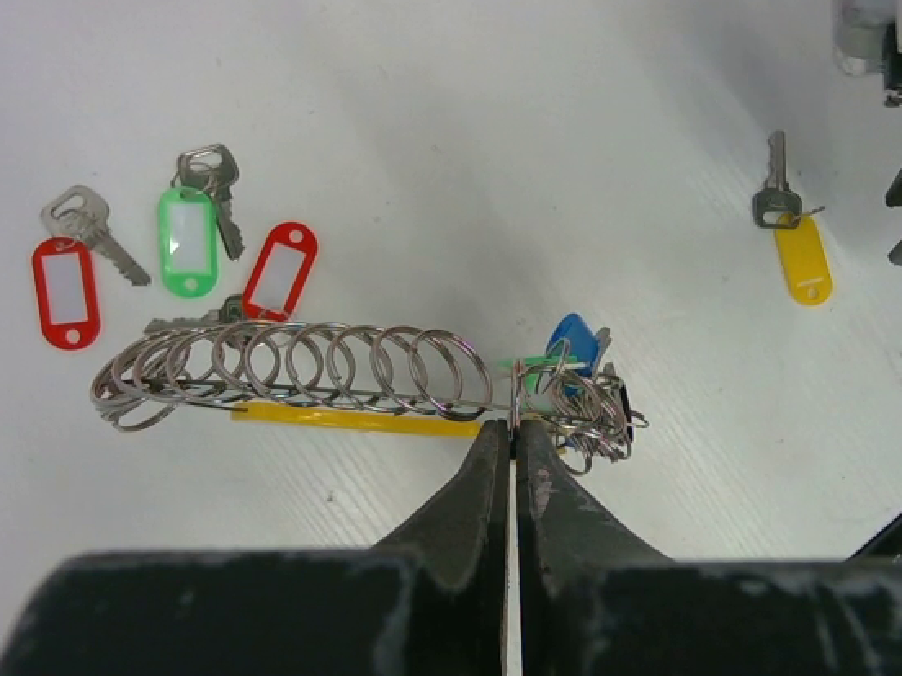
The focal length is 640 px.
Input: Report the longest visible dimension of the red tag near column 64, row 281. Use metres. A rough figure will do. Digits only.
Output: 0.05
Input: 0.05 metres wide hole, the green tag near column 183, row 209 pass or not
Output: Yes
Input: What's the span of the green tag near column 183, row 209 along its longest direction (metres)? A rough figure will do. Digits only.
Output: 0.05
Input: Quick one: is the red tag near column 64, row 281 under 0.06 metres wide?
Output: Yes
